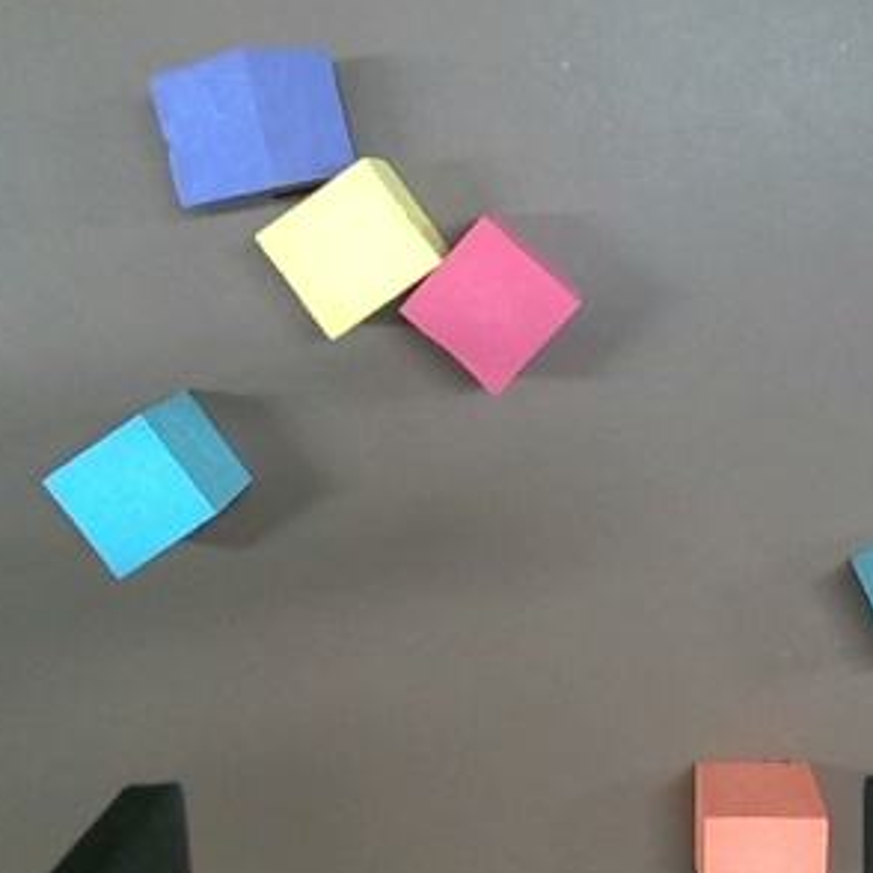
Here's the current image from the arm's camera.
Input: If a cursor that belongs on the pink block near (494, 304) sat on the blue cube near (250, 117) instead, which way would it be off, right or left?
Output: left
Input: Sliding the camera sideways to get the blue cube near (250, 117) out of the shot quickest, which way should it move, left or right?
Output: right
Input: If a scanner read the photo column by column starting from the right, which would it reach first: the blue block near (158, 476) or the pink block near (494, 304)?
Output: the pink block
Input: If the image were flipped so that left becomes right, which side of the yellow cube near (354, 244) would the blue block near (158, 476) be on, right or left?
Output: right
